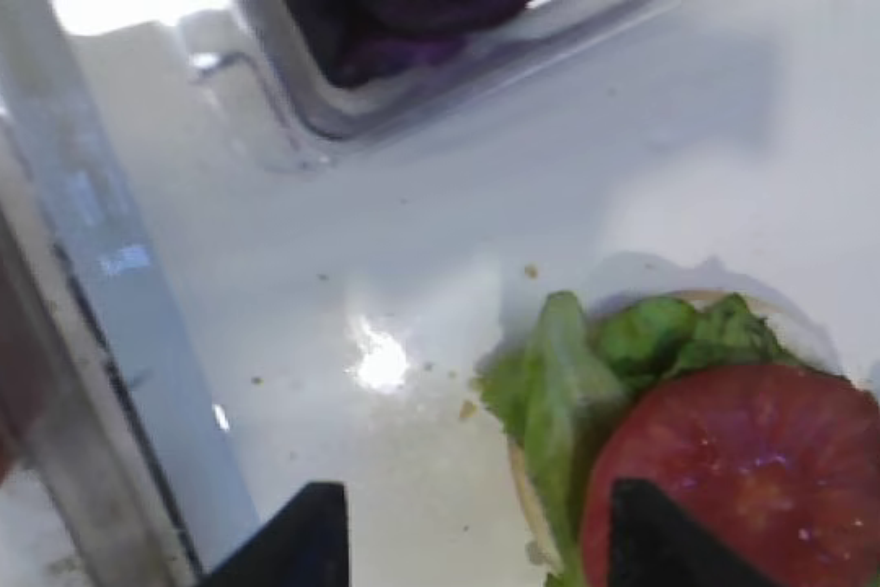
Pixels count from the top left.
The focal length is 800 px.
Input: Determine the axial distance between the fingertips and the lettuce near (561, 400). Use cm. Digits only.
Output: 5.2
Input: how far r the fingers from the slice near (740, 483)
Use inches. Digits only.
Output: 3.0
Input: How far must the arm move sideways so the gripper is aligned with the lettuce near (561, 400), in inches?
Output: right 0.7
